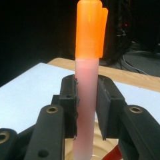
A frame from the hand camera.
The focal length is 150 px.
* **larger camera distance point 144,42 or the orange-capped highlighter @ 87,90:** point 144,42
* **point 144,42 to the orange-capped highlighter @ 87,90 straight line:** 192.5cm
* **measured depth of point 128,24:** 192.1cm
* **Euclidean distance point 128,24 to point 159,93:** 178.6cm
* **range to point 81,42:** 8.8cm
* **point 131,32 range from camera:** 197.9cm
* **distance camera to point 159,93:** 36.6cm
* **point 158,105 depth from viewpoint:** 33.7cm
